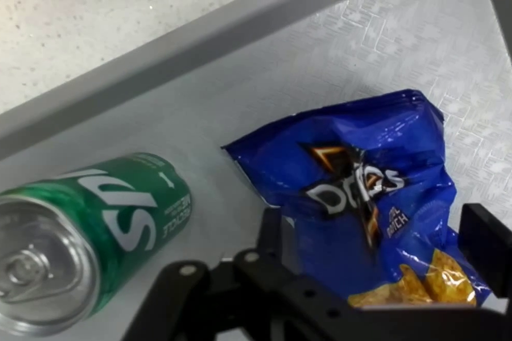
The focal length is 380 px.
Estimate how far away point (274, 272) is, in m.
0.11
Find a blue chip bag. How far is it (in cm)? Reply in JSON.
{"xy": [342, 163], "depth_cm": 18.1}
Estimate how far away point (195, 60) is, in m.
0.22
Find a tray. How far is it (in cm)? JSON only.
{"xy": [171, 101], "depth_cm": 22.6}
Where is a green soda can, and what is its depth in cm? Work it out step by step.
Position in the image: (65, 233)
Endpoints: (58, 176), (97, 311)
Size in the image = √((97 − 58)² + (311 − 176)²) = 141 px
True size ≈ 5.4 cm
Distance = focal length × true size / size in the image = 380 × 5.4 / 141 = 14.6 cm
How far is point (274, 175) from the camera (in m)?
0.19
